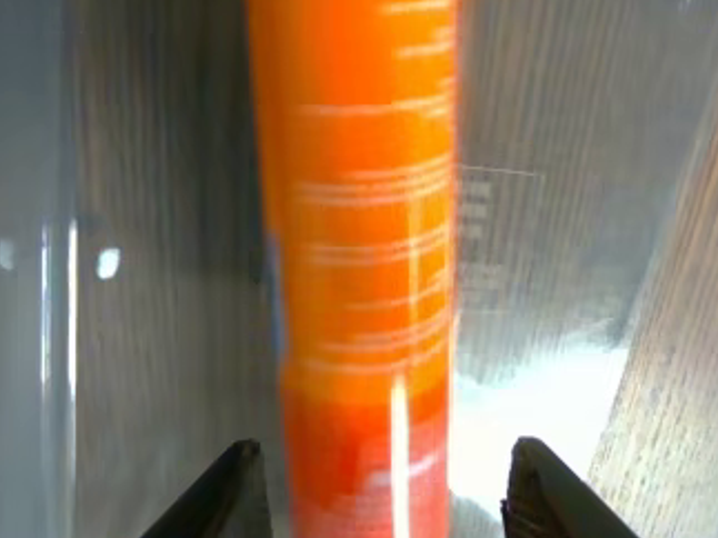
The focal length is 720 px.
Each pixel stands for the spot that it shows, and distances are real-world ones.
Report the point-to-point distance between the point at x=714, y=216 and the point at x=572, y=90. About 4.5 cm
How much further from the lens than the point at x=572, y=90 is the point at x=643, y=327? About 2.8 cm
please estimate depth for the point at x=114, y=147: About 12.1 cm
